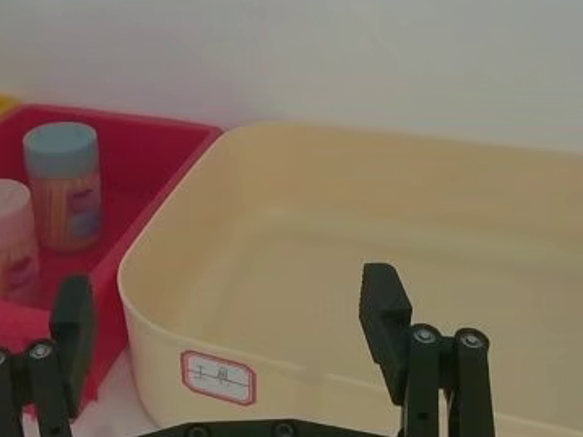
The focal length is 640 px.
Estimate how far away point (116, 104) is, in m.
0.520
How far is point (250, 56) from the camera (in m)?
0.470
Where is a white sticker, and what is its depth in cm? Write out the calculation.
Pixel: (220, 379)
Endpoints: (182, 369), (256, 388)
Size in pixels = √((256 − 182)² + (388 − 369)²) = 76 px
Physical size ≈ 3.1 cm
Distance from the camera = focal length × physical size ÷ size in pixels = 640 × 3.1 ÷ 76 = 26.1 cm
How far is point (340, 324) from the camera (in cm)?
38.9
